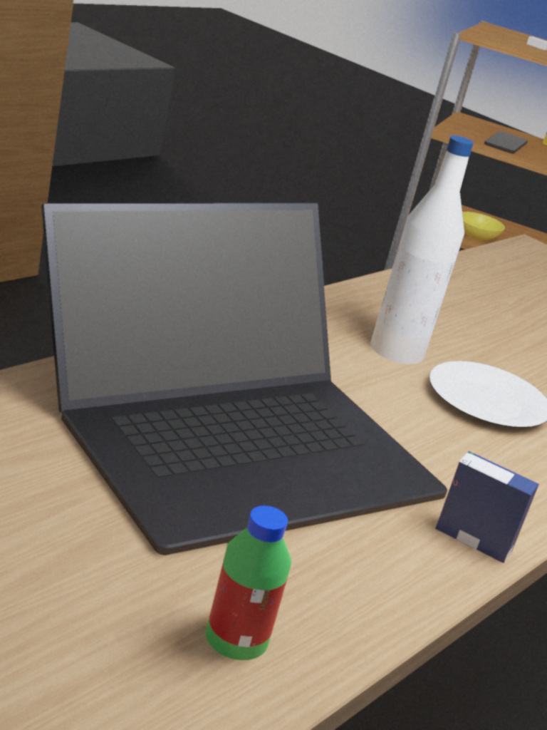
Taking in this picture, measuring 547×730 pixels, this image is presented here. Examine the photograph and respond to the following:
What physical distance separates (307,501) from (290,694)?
0.259 meters

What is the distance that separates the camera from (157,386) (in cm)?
120.8

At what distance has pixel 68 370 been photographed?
3.774 ft

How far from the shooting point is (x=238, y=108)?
4.985 meters

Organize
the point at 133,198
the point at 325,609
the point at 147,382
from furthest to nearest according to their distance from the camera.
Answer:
the point at 133,198 → the point at 147,382 → the point at 325,609

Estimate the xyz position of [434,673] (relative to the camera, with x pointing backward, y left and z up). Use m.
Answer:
(-1.921, -0.286, -0.545)

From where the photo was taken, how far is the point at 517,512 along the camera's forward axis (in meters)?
1.072

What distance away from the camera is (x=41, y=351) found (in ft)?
8.585

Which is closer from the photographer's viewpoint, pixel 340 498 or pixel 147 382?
pixel 340 498

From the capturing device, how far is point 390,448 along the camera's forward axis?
1227 millimetres

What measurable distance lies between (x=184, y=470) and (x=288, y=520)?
12.0 cm

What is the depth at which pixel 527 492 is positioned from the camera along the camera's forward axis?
1.061m

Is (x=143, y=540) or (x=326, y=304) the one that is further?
(x=326, y=304)

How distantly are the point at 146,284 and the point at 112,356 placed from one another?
0.091 meters

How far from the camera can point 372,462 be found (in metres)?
1.192

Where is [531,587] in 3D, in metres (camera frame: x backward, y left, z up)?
(-2.213, -0.526, -0.452)

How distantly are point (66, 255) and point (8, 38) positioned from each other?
62.91 inches
